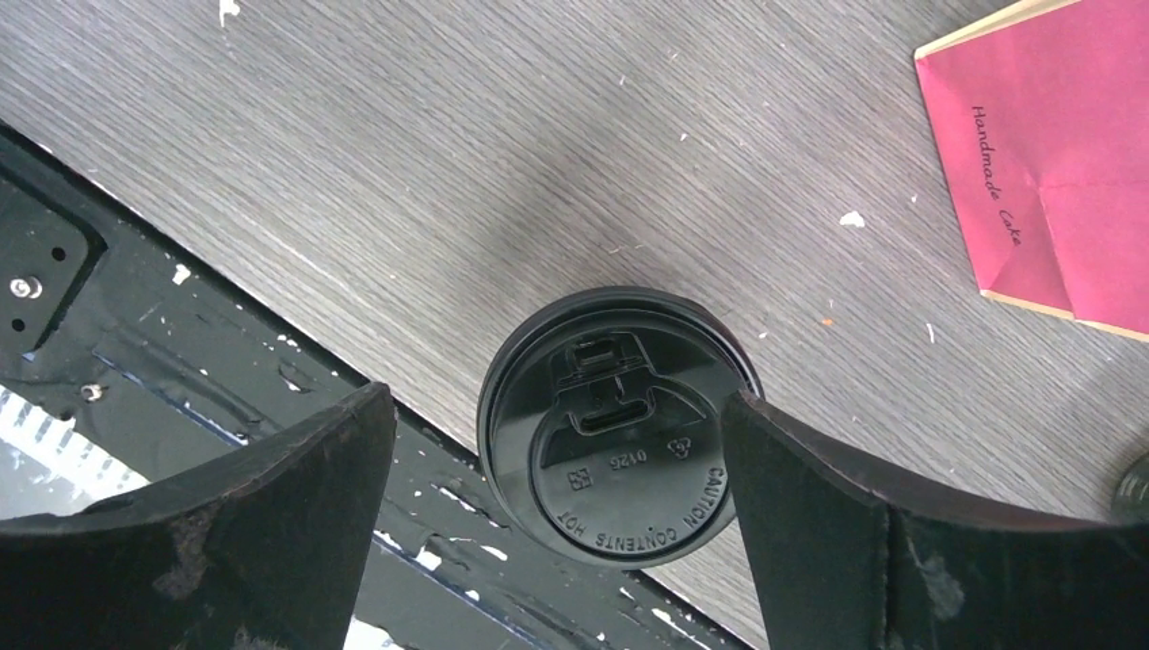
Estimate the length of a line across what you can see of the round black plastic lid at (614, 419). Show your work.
Actual size ~ 8.2 cm
Opposite edges: (584, 559), (643, 289)
Size in the image = sqrt((643 - 584)**2 + (559 - 289)**2) = 276 px
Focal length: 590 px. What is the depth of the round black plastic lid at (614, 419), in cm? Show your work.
Distance = focal length * actual size / size in the image = 590 * 8.2 / 276 = 17.5 cm
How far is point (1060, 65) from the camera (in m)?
0.174
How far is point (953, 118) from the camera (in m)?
0.230
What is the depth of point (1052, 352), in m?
0.267
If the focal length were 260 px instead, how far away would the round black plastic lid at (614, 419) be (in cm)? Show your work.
Distance = focal length * actual size / size in the image = 260 * 8.2 / 276 = 7.7 cm
